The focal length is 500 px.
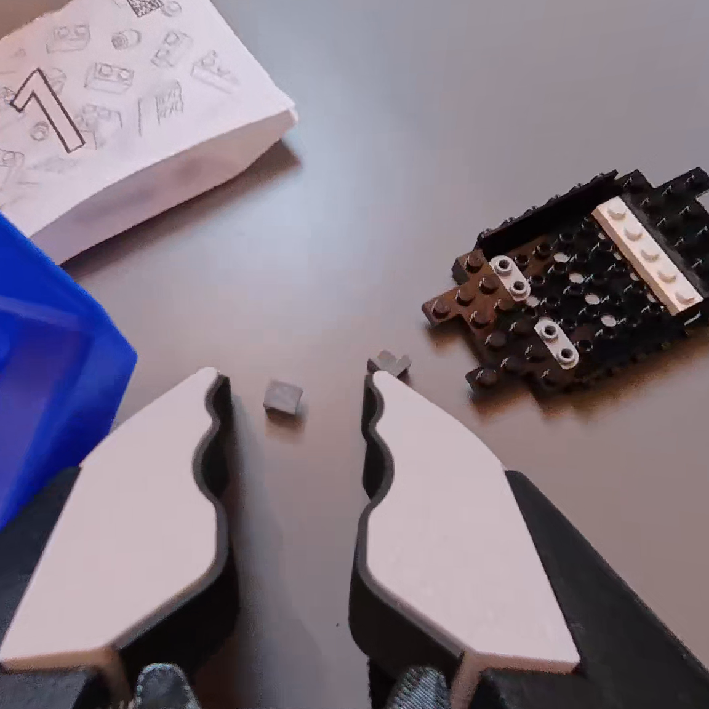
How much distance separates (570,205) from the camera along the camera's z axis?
0.549 ft

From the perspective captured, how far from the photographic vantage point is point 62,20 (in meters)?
0.18

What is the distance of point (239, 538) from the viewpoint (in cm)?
13.0

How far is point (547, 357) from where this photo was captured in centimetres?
14.7

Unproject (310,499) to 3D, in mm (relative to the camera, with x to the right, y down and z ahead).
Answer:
(-13, 42, 135)

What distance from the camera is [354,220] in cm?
17.0

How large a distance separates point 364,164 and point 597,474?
0.12 metres

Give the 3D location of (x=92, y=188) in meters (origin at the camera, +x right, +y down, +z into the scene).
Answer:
(-0.082, -0.050, 0.152)

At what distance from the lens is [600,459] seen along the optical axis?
144 mm

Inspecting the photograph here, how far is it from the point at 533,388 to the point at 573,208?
0.194 feet

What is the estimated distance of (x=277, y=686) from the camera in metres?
0.12

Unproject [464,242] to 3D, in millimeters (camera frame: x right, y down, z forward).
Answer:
(33, -33, 169)

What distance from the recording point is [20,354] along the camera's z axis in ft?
0.31

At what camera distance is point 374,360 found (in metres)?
0.15
